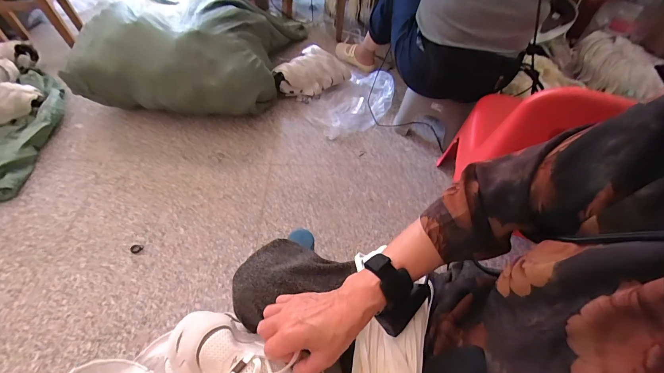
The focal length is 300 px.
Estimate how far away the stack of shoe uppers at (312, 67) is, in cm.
131.5
